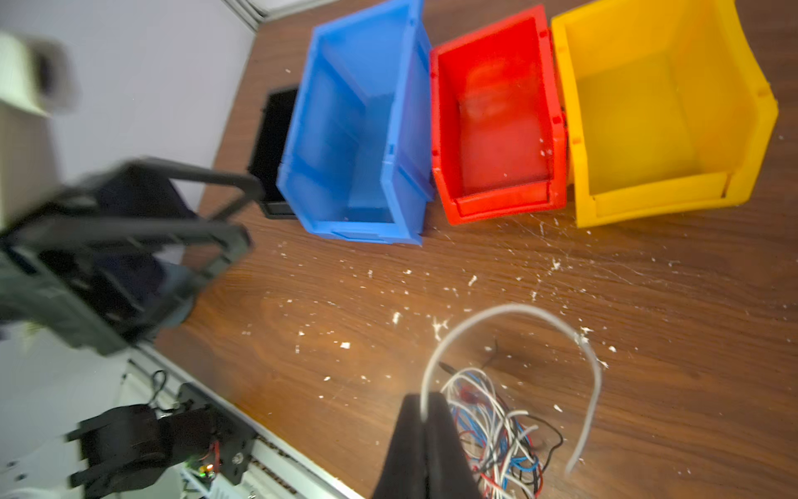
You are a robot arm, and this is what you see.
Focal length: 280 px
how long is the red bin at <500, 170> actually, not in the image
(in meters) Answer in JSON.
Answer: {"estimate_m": 0.194}
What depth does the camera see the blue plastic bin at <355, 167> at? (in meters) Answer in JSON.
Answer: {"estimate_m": 0.439}
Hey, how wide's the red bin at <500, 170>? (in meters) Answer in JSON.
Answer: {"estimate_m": 0.127}
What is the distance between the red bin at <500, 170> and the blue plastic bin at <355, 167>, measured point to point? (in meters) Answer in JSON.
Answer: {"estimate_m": 0.220}
